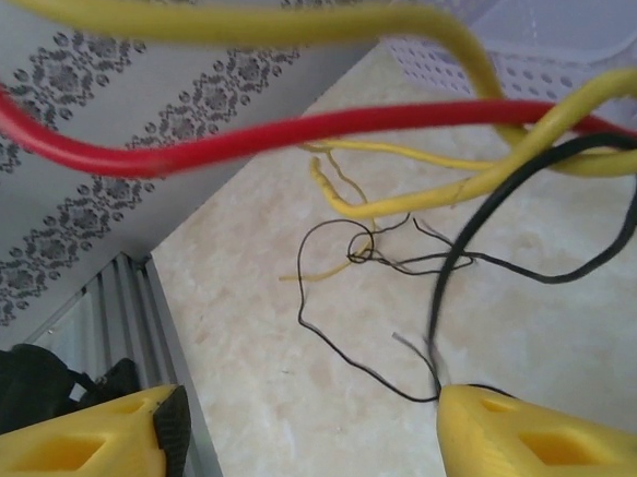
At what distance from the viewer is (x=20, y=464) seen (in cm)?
6.2

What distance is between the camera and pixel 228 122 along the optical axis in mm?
598

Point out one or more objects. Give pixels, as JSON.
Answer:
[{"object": "red strand", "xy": [288, 131]}, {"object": "black strand", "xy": [456, 264]}]

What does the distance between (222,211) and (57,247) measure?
0.239 meters

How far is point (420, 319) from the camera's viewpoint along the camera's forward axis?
291 millimetres

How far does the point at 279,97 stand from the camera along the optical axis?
0.614 meters

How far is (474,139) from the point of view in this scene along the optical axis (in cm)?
36.9

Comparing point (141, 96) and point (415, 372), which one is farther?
point (141, 96)

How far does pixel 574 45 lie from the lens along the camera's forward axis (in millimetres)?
371

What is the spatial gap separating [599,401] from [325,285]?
0.202 m

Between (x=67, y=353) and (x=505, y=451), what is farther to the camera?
(x=67, y=353)

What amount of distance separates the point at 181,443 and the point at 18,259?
584 millimetres

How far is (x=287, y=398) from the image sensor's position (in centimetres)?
30.8

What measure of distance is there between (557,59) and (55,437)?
0.966ft

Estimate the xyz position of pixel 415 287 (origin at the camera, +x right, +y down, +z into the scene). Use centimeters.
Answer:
(6.9, 3.5, 30.9)

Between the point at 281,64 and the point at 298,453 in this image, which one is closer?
the point at 298,453

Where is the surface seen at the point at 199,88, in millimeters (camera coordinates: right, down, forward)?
(-156, -195, 559)

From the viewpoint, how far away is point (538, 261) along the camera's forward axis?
0.272 metres
